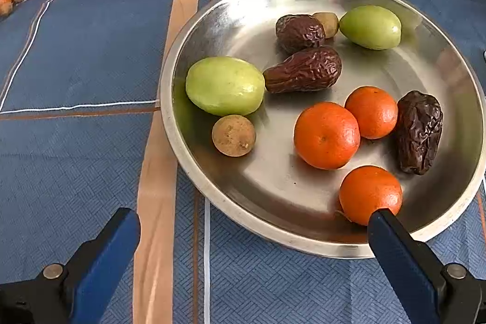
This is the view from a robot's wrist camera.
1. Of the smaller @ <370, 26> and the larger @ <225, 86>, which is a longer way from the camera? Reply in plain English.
The farther one is the smaller.
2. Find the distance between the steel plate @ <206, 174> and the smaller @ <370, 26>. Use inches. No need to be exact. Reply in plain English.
That's roughly 6 in.
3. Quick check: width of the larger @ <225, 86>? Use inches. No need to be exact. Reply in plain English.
Looks like 2 in.
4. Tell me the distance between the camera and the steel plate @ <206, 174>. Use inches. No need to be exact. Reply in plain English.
Roughly 6 in.
